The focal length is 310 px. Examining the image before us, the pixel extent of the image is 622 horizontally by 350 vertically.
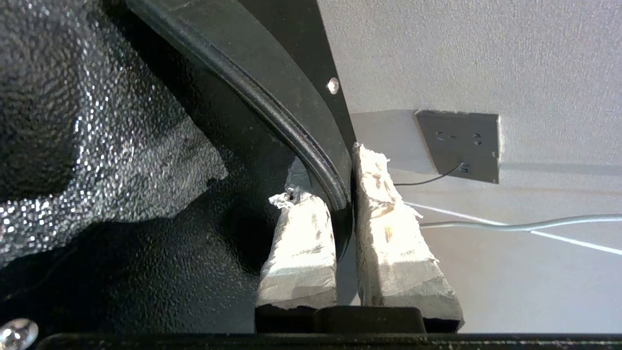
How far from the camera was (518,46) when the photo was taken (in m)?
0.265

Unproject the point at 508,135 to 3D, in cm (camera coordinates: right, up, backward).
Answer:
(23.2, 4.6, -36.8)

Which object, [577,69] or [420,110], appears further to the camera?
[420,110]

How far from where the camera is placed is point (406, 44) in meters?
0.304

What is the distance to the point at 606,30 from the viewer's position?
0.230 metres

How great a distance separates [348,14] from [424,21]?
2.83 inches

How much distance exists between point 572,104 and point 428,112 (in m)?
0.139

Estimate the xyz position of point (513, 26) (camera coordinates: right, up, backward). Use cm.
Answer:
(16.3, 12.1, -25.1)

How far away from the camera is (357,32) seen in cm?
31.2

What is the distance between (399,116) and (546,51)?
17.8 centimetres

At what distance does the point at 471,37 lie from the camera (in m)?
0.273

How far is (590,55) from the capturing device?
0.819 feet

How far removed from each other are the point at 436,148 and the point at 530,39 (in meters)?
0.198

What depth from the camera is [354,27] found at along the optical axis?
0.307m

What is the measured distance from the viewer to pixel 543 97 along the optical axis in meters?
0.304

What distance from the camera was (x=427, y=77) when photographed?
33.3 cm

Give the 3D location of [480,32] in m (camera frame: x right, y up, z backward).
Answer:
(0.144, 0.122, -0.266)

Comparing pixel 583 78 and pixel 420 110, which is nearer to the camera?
pixel 583 78

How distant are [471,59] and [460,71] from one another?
0.019m

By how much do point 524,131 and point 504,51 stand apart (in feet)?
0.404
